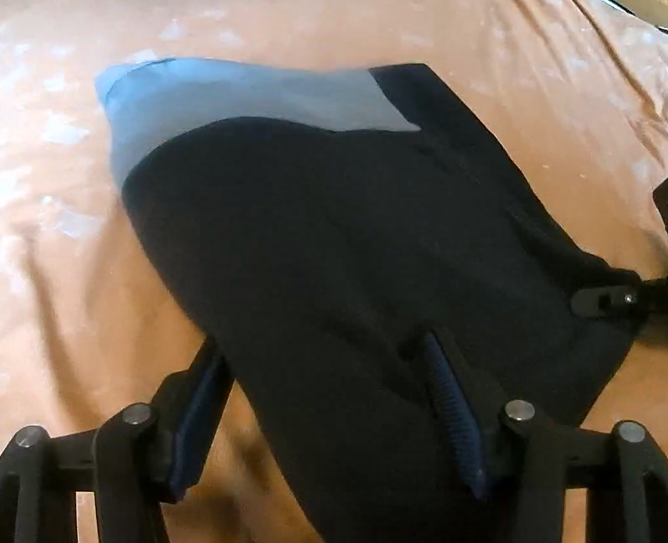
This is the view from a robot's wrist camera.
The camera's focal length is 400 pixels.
Where in the image can you see the garment? Write skip for anything that's not in the picture.
column 348, row 256

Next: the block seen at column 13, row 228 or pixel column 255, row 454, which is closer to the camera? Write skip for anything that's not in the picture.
skip

